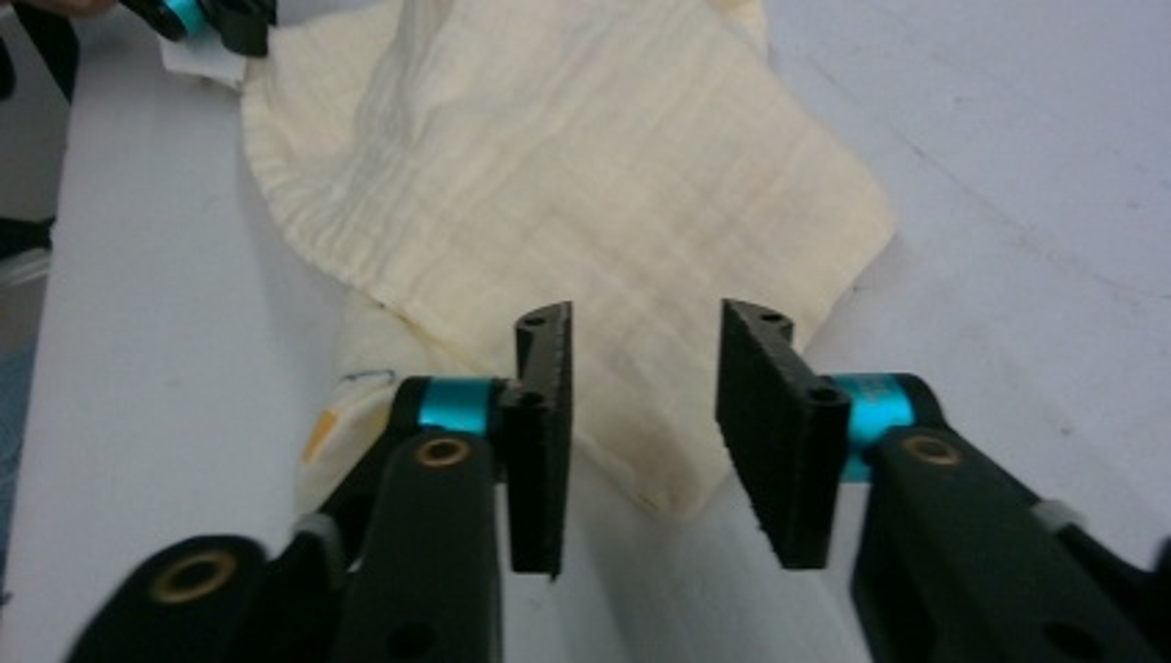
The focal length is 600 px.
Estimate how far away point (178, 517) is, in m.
0.15
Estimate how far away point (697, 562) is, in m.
0.12
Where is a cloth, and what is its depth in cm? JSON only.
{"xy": [578, 167], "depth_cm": 17.6}
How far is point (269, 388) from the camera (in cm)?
16.2
